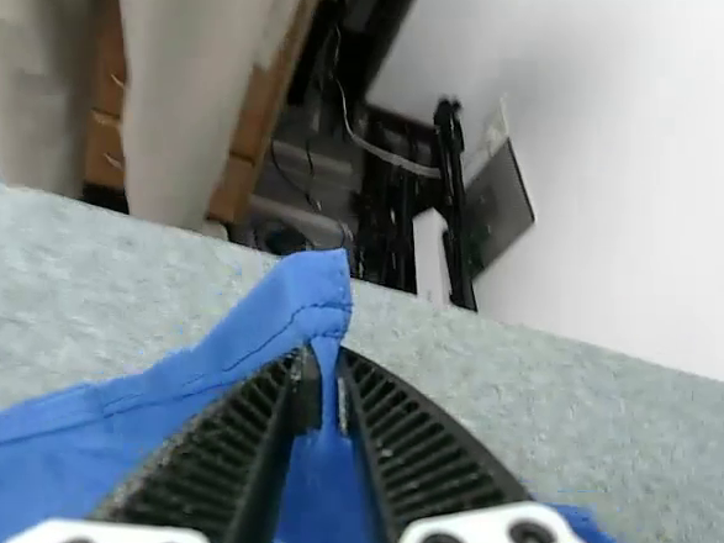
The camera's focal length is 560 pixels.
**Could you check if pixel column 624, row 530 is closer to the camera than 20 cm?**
no

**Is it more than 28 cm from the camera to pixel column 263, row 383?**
no

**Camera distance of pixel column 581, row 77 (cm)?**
Roughly 95.5 cm from the viewpoint.

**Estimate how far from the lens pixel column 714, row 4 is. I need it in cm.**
Approximately 70.3 cm.

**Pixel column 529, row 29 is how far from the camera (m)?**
Around 1.144 m.

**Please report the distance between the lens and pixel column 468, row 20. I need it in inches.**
It's about 47.9 in away.

